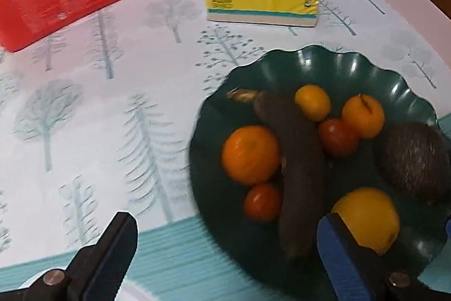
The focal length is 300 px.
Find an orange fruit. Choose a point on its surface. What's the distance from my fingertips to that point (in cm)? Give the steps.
Where the fingertips would meet: pixel (222, 218), depth ≈ 13.1 cm
Orange fruit: pixel (250, 160), depth ≈ 21.8 cm
Ahead = object depth − fingertip depth = 21.8 − 13.1 = 8.7 cm
Right of the fingertips ≈ 2.0 cm
Down from the fingertips ≈ -2.0 cm
Distance = √(ahead² + right² + down²) = √(8.7² + 2.0² + (-2.0)²) = 9.1 cm
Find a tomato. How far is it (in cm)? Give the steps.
Pixel: (264, 200)
Edge pixels: (243, 202), (281, 202)
Apparent size = 281 − 243 = 38 px
Real size ≈ 2.8 cm
Depth = focal length × real size / apparent size = 300 × 2.8 / 38 = 22.1 cm
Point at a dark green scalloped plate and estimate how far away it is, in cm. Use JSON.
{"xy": [248, 242], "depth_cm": 20.6}
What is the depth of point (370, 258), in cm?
8.2
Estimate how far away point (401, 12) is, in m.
0.362
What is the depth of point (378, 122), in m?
0.232
